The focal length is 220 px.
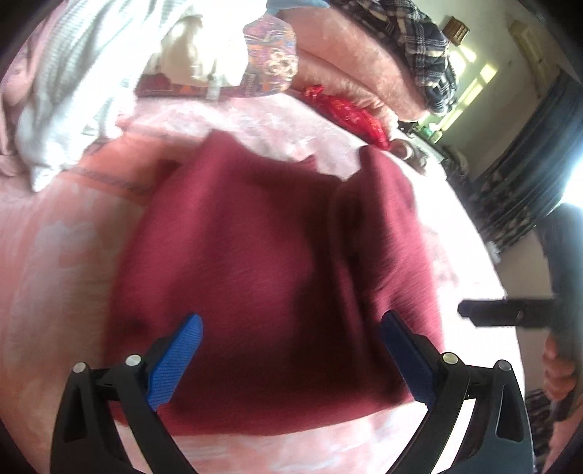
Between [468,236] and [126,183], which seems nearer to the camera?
[126,183]

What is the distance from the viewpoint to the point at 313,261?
0.605 feet

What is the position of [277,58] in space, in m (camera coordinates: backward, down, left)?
(-0.274, -0.313, 0.022)

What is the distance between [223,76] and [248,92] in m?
0.095

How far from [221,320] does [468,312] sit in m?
0.194

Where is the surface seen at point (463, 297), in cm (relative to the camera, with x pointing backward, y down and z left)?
(-32.6, 9.5, -33.0)

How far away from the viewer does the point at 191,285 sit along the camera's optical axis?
0.442 feet

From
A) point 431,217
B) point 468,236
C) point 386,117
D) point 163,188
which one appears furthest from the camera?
point 386,117

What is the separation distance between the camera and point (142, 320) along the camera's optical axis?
0.105 meters

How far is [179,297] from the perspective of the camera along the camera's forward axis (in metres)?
0.127

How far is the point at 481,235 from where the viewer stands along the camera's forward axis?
1598 mm

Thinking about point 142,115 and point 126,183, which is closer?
point 126,183

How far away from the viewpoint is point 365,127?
20.69 inches

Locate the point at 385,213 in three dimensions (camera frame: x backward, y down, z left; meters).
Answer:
(-0.172, -0.028, -0.078)

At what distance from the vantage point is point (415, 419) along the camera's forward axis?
164 millimetres

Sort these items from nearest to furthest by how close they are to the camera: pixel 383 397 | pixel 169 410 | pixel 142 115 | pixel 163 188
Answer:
1. pixel 169 410
2. pixel 383 397
3. pixel 163 188
4. pixel 142 115

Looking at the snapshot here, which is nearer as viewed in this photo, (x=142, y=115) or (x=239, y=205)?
(x=239, y=205)

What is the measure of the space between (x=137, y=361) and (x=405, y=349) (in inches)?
4.29

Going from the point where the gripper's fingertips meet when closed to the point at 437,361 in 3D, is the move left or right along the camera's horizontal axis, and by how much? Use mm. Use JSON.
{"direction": "right", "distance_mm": 56}

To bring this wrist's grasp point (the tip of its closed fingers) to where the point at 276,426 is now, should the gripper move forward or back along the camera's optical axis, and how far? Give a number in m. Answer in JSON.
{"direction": "back", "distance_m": 0.029}

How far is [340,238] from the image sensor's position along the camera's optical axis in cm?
19.7

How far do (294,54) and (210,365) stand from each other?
44.9 centimetres

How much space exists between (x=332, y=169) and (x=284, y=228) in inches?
8.64

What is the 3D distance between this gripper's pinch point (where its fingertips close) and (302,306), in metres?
0.031

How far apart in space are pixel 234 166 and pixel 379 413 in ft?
0.943

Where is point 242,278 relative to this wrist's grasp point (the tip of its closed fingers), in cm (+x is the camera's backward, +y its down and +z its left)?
(-2.3, -1.3, 3.3)

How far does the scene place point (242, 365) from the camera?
0.119 meters
